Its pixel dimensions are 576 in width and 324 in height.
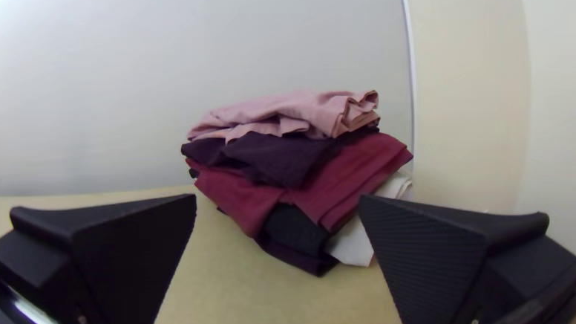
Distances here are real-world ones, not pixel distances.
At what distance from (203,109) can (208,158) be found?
24.3 centimetres

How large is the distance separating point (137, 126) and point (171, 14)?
288 millimetres

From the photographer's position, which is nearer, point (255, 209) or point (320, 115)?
point (320, 115)

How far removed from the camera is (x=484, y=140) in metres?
0.481

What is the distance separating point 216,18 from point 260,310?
1.916 ft

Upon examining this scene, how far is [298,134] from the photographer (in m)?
0.295

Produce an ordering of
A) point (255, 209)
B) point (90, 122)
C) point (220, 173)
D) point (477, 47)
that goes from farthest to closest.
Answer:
point (90, 122) > point (477, 47) > point (220, 173) > point (255, 209)

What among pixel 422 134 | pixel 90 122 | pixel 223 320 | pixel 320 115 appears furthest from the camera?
pixel 422 134

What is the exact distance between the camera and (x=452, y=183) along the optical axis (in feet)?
1.996

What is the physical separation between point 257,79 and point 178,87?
7.61 inches

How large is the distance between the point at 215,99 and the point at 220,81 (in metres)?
0.046

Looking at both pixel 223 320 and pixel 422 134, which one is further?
pixel 422 134

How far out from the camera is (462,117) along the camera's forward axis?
53.2 centimetres

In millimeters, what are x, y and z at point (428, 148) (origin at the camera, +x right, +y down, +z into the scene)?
(419, -30, 679)

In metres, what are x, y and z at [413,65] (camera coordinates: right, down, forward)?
(0.374, -0.278, 0.651)

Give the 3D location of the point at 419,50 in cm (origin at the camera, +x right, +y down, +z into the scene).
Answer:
(38.1, -31.1, 61.1)

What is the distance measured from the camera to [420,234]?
65 millimetres

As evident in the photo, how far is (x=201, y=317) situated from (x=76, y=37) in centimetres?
70.6

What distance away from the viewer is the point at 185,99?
558 millimetres

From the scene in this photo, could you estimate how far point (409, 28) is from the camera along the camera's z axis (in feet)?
2.018

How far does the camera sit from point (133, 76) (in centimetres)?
51.2

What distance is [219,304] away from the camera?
227 mm

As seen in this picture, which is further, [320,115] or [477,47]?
[477,47]
